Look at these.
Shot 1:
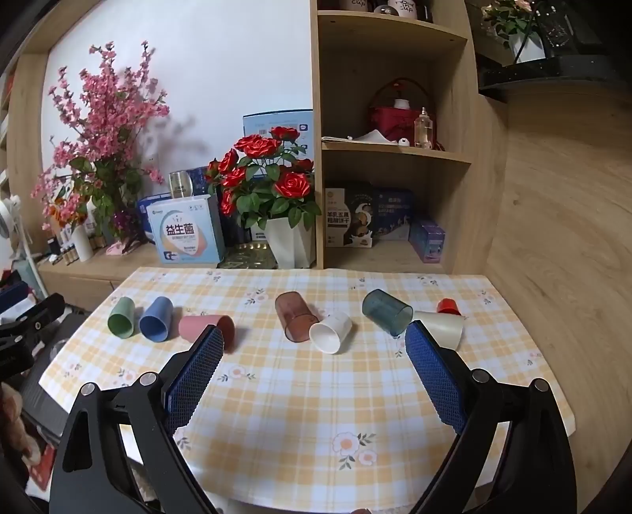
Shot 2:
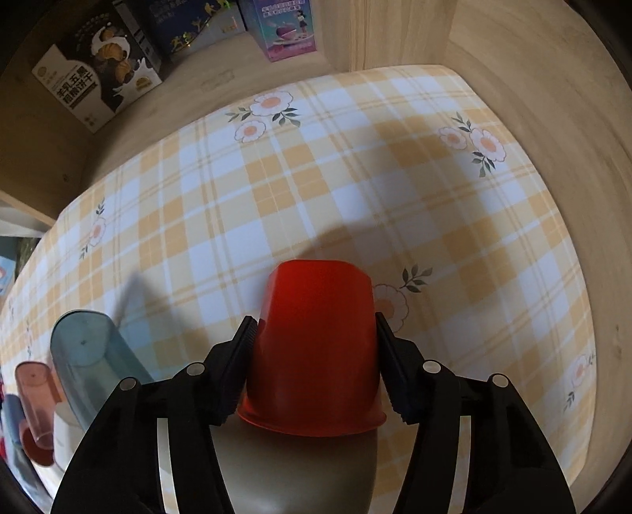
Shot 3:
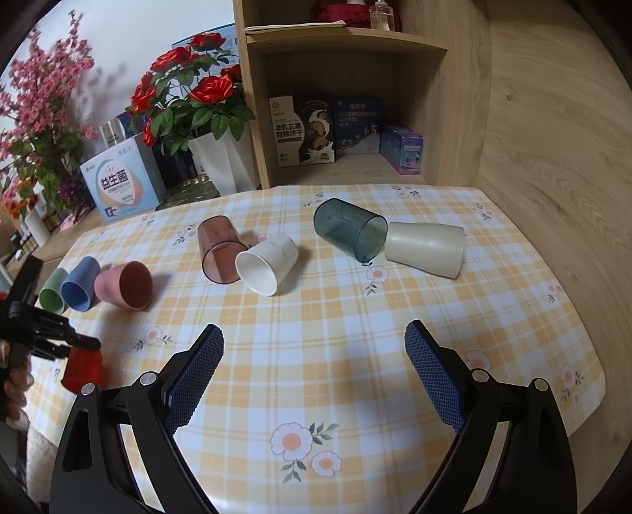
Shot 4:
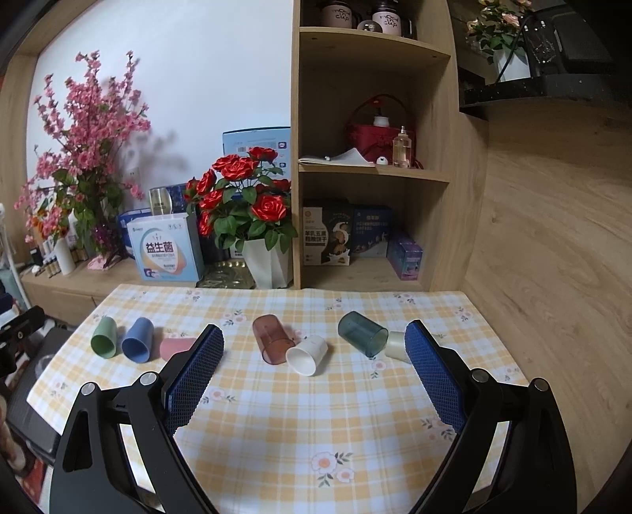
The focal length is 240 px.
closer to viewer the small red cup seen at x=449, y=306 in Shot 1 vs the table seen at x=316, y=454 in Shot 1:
table
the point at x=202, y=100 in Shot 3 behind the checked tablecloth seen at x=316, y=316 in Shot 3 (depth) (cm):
4.3
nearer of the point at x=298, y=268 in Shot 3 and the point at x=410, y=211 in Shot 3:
point at x=298, y=268 in Shot 3
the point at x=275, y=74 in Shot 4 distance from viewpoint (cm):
71.9
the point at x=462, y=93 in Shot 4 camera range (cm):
44.0
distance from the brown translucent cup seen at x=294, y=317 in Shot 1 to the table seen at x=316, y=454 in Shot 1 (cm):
24.2
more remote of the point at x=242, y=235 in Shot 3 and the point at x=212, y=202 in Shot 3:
point at x=212, y=202 in Shot 3
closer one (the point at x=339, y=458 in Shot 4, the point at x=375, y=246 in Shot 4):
point at x=339, y=458 in Shot 4
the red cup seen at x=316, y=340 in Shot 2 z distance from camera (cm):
8.6
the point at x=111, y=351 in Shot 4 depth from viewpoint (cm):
41.9
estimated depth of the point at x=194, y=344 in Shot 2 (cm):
13.7
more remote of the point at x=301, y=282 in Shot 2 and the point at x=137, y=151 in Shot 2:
point at x=137, y=151 in Shot 2
